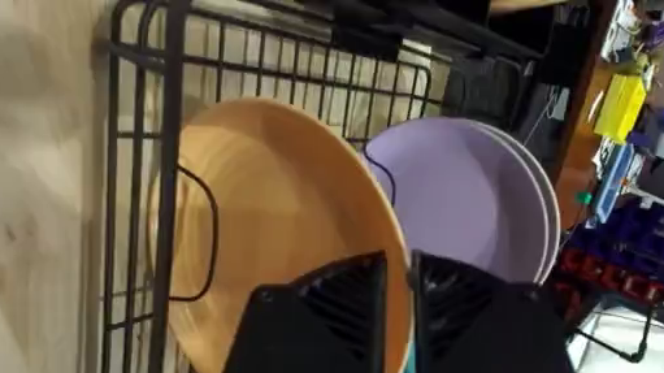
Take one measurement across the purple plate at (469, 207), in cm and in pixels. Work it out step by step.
Physical size ≈ 14.3 cm
Edges: (375, 162), (548, 220)
Size in pixels = √((548 − 375)² + (220 − 162)²) = 182 px
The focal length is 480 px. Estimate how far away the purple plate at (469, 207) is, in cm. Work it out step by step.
Distance = focal length × physical size ÷ size in pixels = 480 × 14.3 ÷ 182 = 37.7 cm
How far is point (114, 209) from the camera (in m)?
0.262
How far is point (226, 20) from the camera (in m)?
0.267
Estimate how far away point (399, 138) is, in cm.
38.0
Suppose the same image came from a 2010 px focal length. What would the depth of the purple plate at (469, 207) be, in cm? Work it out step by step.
Distance = focal length × physical size ÷ size in pixels = 2010 × 14.3 ÷ 182 = 157.9 cm
